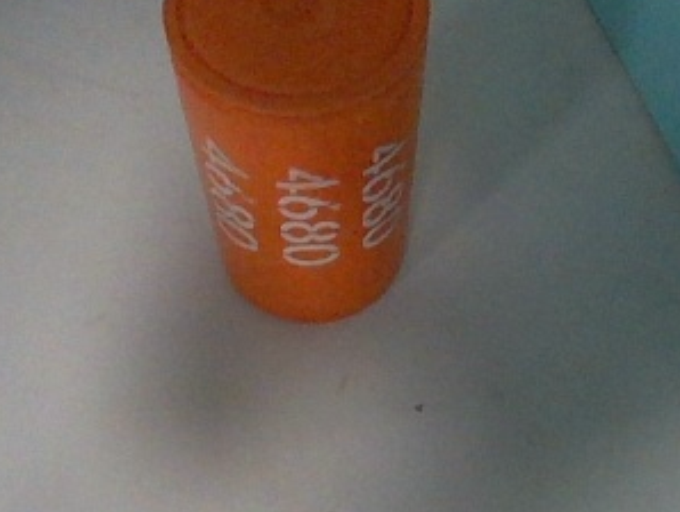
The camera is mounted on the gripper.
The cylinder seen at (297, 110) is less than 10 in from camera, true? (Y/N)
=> Y
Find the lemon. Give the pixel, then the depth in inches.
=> not in this picture
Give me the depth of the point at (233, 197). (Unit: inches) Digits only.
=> 7.0
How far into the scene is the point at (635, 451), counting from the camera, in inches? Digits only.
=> 8.0
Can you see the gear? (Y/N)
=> N
